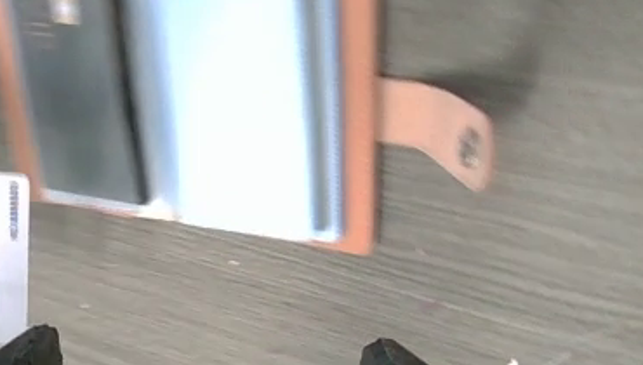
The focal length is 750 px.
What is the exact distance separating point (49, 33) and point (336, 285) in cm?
14.2

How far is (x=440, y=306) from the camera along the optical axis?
10.75 inches

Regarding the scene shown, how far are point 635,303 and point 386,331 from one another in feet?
0.28

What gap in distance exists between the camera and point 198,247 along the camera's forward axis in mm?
303

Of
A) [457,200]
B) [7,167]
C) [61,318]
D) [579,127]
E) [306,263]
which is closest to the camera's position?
[579,127]

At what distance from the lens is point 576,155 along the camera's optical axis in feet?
0.77

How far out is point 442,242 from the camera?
0.26 meters

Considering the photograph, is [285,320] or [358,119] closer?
[358,119]

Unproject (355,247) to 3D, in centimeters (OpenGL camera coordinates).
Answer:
(1.1, -2.3, -26.7)

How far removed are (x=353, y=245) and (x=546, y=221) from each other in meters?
0.06

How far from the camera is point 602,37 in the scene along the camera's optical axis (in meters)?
0.22

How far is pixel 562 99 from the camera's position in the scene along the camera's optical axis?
23.0 cm

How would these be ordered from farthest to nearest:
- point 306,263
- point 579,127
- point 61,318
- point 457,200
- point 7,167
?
point 61,318, point 7,167, point 306,263, point 457,200, point 579,127

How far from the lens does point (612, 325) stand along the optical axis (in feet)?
0.83

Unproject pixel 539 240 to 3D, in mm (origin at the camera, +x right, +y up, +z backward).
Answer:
(68, -19, -249)

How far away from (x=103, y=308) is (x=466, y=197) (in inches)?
7.12

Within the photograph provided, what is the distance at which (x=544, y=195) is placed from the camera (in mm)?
243

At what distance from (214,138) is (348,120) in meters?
0.05

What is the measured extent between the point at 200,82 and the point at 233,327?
0.11 m

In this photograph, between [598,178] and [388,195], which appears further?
[388,195]

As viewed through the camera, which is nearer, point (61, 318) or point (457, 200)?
point (457, 200)

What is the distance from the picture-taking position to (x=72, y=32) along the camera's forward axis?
270 millimetres

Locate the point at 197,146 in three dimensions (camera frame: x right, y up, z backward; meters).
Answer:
(-0.045, 0.012, -0.269)
